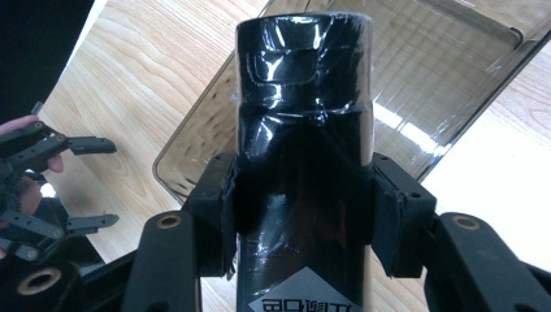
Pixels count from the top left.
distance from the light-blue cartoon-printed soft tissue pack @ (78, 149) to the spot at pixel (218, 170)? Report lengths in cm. Light-blue cartoon-printed soft tissue pack not found.
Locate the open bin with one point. (441, 83)
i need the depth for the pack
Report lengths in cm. 7.4
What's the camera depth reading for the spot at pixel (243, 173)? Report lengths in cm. 8.3
